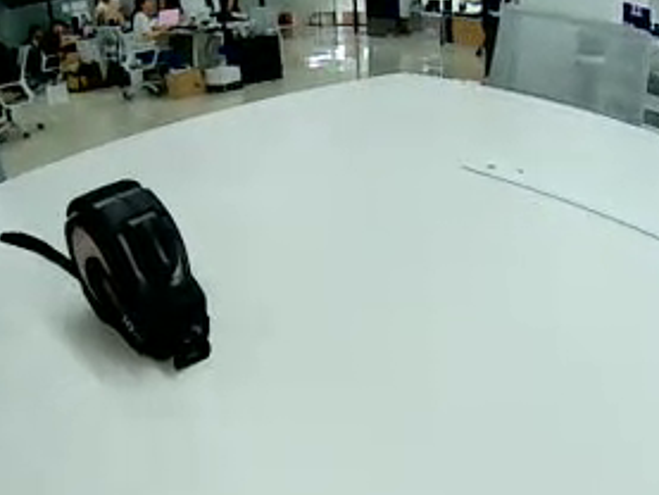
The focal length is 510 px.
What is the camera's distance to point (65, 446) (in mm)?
200

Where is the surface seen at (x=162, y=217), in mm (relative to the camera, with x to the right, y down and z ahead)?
(-85, -16, 252)

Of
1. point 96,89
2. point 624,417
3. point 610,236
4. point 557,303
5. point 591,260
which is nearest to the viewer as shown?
point 624,417

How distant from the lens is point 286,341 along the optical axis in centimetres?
28.0

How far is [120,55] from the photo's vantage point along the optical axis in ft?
15.895

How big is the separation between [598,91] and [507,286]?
1074 millimetres

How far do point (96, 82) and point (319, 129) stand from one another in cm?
552.9

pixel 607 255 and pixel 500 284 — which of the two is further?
pixel 607 255

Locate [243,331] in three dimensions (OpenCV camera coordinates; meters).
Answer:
(-0.049, 0.049, 0.285)

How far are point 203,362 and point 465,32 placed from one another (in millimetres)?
6509

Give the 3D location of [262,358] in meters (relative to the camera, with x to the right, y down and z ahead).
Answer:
(-0.035, 0.059, 0.266)

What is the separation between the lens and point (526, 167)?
0.578 m

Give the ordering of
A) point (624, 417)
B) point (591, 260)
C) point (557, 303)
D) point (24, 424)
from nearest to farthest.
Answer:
point (24, 424) → point (624, 417) → point (557, 303) → point (591, 260)

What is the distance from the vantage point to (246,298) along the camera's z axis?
0.317 metres

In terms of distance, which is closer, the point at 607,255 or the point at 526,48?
the point at 607,255

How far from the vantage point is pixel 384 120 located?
0.744 metres

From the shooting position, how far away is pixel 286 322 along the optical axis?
0.296 meters

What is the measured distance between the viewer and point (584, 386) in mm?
253

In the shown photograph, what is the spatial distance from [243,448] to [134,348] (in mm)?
92

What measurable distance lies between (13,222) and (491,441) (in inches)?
18.27

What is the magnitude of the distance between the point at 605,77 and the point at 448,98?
553mm

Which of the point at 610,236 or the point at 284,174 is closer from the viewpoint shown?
the point at 610,236

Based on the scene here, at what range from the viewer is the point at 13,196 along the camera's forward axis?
1.646 feet
